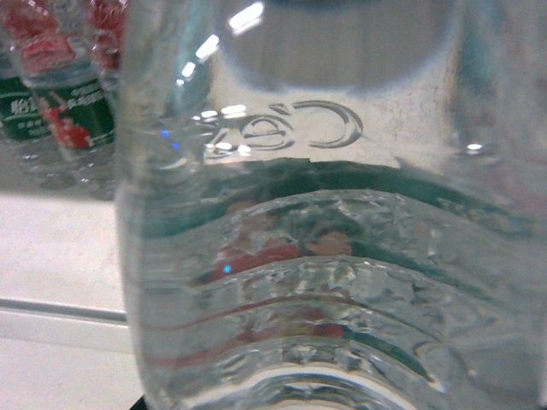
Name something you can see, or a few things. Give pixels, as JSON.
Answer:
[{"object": "water", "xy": [324, 257]}]

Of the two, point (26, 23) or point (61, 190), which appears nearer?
point (26, 23)

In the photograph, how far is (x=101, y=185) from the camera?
327mm

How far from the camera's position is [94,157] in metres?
0.30

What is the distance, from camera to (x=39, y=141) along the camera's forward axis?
314mm

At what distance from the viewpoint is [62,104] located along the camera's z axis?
0.26 metres

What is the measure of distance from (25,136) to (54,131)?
0.156 ft

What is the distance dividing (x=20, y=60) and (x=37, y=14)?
0.115ft

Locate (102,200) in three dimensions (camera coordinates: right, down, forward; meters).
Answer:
(-0.177, -0.014, 0.344)

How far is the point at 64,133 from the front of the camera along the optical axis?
11.10 inches

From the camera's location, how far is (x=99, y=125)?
0.28 meters

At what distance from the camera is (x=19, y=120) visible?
0.30m

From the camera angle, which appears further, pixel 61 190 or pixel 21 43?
pixel 61 190

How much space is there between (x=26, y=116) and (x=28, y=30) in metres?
0.09

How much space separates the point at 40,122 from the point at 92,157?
58 millimetres

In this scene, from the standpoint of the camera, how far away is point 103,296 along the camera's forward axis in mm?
263

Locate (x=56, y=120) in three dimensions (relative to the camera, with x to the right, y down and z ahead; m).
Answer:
(-0.179, -0.075, 0.274)
